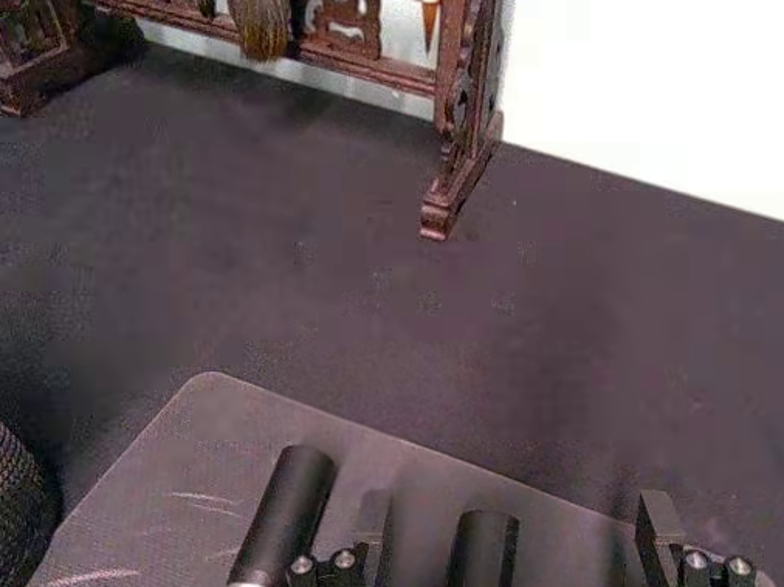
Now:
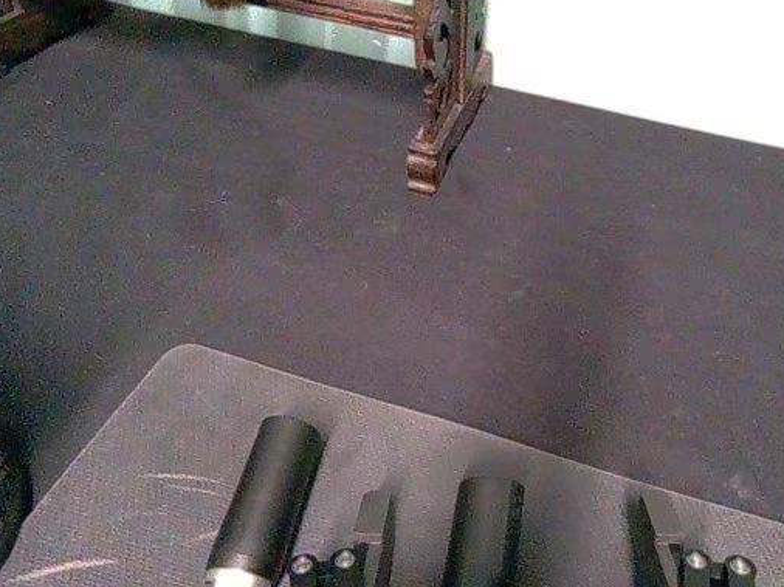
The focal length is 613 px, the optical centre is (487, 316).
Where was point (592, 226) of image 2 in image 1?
[588, 281]
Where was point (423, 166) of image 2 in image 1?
[436, 216]
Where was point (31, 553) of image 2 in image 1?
[61, 561]
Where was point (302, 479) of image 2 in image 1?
[317, 505]
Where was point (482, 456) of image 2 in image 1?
[482, 491]
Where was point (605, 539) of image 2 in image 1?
[589, 574]
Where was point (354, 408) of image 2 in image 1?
[363, 440]
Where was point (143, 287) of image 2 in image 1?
[170, 315]
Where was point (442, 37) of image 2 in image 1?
[461, 103]
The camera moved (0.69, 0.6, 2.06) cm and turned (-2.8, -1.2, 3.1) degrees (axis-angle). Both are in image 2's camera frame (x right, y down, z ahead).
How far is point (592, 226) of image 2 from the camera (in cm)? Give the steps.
Match in image 1: (588, 281)
Lens distortion: small
Corrected for the turn = (588, 281) rotated by (2.8, 1.2, -3.1) degrees = (599, 245)
Parallax in y = 245 − 226 = 19 px
Pixels from centre = 245 − 316 = -71 px
Depth = (focal length × move down − pixels from centre × move ahead) / parallax = (613 × 0.6 − (-71) × 2.06) / 19 = (367.8 − (-146.26)) / 19 = 514.06 / 19 = 27.1 cm
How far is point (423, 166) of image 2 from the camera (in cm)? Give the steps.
Match in image 1: (436, 216)
Lens distortion: small
Corrected for the turn = (436, 216) rotated by (2.8, 1.2, -3.1) degrees = (442, 188)
Parallax in y = 188 − 166 = 22 px
Pixels from centre = 188 − 316 = -128 px
Depth = (focal length × move down − pixels from centre × move ahead) / parallax = (613 × 0.6 − (-128) × 2.06) / 22 = (367.8 − (-263.68)) / 22 = 631.48 / 22 = 28.7 cm
